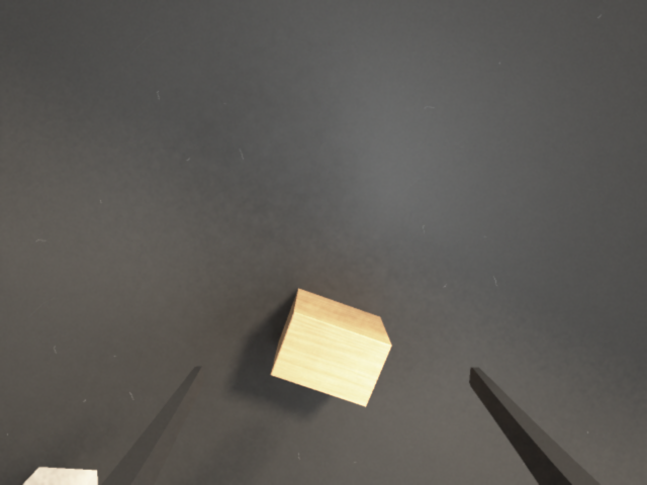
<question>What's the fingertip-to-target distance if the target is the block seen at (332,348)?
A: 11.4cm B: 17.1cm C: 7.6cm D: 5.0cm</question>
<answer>C</answer>
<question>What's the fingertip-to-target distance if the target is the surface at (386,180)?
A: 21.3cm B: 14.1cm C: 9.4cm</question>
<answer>B</answer>
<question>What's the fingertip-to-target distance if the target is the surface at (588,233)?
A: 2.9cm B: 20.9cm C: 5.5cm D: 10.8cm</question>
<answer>B</answer>
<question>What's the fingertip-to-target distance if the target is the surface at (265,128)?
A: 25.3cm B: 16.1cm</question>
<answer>B</answer>
